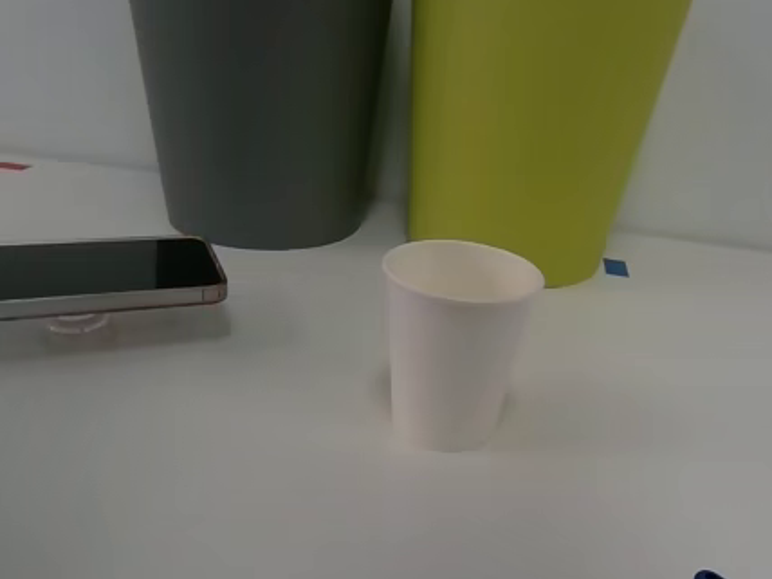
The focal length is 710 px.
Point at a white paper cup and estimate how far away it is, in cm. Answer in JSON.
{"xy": [459, 338], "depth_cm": 29.3}
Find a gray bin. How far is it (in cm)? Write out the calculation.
Pixel: (262, 71)
Edges: (139, 55), (379, 83)
Apparent span = √((379 - 139)² + (83 - 55)²) = 242 px
Physical span ≈ 16.9 cm
Depth = focal length × physical span / apparent span = 710 × 16.9 / 242 = 49.6 cm
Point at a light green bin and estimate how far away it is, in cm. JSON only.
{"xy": [542, 89], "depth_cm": 44.1}
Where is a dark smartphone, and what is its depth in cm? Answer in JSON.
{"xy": [100, 276], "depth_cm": 37.2}
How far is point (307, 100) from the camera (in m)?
0.48
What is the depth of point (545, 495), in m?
0.32
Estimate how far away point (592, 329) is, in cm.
47.5
